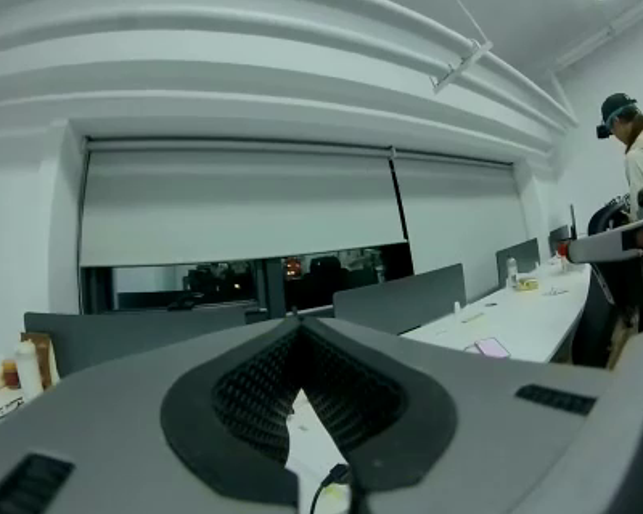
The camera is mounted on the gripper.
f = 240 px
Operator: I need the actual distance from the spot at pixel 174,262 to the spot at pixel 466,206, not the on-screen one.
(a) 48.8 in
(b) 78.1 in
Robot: b
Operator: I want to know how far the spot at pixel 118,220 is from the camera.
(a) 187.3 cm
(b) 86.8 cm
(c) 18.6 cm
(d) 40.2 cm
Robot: b
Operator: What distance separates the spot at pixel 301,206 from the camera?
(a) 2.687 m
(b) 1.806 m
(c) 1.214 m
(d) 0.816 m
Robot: c
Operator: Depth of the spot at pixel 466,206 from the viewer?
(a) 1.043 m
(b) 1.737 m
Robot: b
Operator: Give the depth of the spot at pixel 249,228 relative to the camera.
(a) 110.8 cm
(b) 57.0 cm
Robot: a
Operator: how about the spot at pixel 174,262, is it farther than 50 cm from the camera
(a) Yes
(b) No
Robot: a
